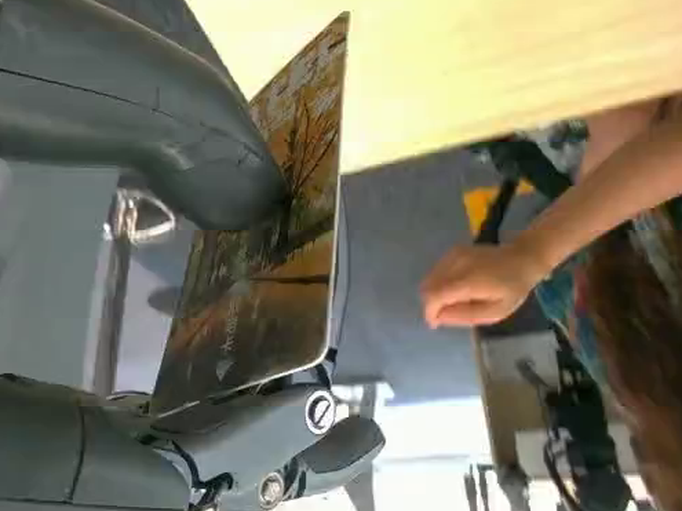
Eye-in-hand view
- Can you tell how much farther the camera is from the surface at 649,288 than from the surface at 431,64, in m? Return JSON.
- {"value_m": 0.214}
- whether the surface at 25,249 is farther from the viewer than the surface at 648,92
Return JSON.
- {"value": true}
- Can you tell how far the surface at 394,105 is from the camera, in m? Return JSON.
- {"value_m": 0.432}
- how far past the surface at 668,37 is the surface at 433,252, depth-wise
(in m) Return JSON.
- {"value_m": 1.845}
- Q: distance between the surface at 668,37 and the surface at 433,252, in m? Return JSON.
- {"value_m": 1.854}
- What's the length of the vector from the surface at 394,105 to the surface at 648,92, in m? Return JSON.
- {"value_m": 0.173}
